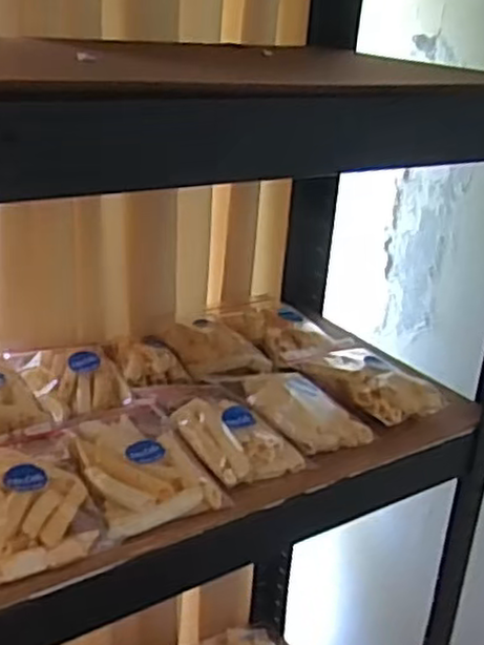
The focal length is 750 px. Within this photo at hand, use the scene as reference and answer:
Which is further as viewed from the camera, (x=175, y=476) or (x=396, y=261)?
(x=396, y=261)

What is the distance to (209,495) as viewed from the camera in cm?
53.9

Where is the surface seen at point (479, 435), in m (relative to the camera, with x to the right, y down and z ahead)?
(0.225, 0.107, 0.711)

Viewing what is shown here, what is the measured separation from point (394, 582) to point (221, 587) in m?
0.248

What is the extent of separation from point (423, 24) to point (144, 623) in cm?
85.7

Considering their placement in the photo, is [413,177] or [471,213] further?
[413,177]

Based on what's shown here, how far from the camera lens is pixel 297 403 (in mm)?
628

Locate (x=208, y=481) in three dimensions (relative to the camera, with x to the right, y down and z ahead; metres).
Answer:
(-0.024, 0.115, 0.545)

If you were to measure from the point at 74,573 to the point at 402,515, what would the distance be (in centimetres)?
64.4

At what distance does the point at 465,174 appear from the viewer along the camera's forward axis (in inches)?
32.95

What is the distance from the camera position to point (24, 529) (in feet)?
1.605

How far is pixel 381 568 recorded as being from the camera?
1.098m

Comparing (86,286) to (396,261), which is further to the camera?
(396,261)

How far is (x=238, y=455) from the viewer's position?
1.860ft

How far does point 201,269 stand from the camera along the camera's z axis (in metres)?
0.860

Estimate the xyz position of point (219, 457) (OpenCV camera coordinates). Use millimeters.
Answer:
(-17, 102, 570)

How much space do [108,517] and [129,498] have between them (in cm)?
1.9

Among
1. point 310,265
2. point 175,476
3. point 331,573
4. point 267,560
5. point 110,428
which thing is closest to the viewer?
point 175,476

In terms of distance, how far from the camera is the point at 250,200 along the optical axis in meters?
0.851

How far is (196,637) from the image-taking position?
1.090 metres

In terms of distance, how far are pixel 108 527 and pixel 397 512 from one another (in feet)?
2.051

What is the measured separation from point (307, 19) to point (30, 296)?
399 millimetres

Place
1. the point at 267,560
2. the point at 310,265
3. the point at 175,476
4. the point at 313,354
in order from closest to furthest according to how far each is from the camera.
the point at 175,476, the point at 313,354, the point at 310,265, the point at 267,560
